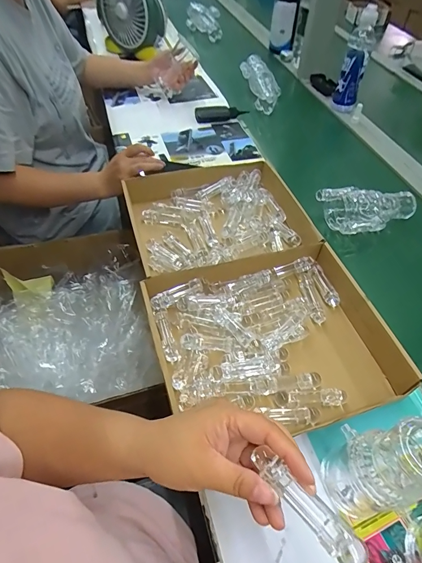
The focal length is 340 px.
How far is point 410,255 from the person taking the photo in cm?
69.2

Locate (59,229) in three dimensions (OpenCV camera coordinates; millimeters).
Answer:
(-401, -132, 952)

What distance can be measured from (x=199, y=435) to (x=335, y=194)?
0.601 m

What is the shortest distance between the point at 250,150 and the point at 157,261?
1.528 ft

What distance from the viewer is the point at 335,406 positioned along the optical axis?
0.440m

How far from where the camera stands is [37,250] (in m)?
0.809

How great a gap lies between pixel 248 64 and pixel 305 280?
2.877 ft

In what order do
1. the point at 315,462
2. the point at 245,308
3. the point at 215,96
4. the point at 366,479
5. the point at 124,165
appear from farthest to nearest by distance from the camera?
the point at 215,96, the point at 124,165, the point at 245,308, the point at 315,462, the point at 366,479

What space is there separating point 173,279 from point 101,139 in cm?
90.6

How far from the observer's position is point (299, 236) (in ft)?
2.140

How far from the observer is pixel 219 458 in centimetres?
23.3

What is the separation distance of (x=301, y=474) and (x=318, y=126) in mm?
1252

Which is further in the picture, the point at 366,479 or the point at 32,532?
the point at 366,479

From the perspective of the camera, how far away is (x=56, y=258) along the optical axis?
0.833 metres

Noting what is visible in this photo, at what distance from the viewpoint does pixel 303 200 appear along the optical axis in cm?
125.5

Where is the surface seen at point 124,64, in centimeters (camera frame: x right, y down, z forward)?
(-25.3, -63.2, 110.1)

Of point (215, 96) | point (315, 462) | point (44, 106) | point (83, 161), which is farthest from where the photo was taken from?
point (215, 96)

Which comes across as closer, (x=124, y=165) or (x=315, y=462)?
(x=315, y=462)

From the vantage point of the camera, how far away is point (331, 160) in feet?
3.916

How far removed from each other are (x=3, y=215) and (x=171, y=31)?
93.7cm

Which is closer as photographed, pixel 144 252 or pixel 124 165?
pixel 144 252

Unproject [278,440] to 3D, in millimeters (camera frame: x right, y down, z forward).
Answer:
(48, 114, 231)

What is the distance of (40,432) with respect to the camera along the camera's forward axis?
0.995 feet
